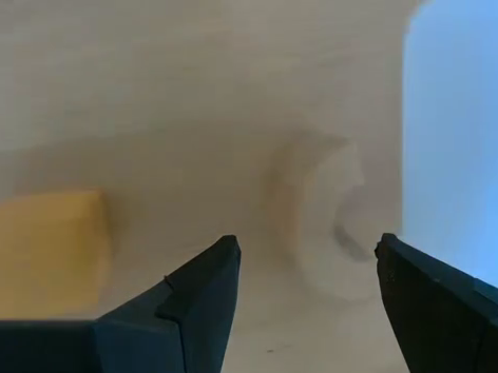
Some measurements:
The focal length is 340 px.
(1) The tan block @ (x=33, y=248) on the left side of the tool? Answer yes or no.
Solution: Yes.
